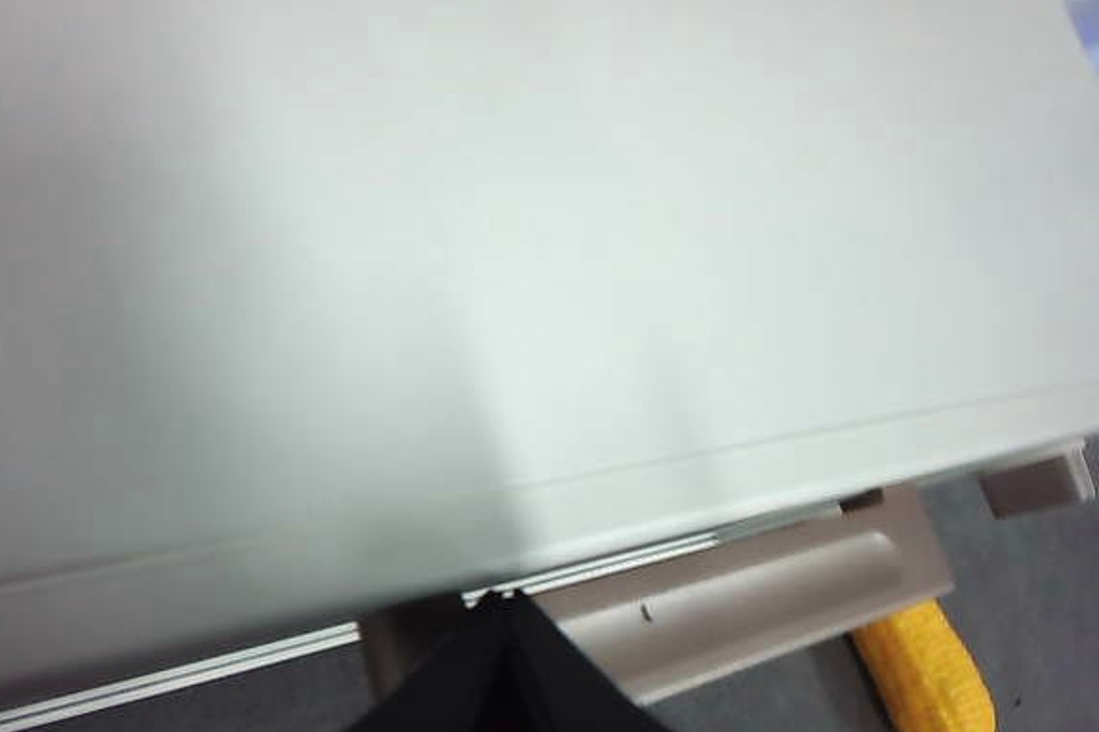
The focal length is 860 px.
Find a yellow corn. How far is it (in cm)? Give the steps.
Location: (928, 677)
Edge pixels: (886, 708), (975, 666)
Apparent span = sqrt((975 - 886)**2 + (708 - 666)**2) = 98 px
Physical span ~ 4.5 cm
Depth = focal length * physical span / apparent span = 860 * 4.5 / 98 = 39.5 cm
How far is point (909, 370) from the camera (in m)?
0.186
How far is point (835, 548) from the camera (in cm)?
18.1
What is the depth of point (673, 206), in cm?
16.8
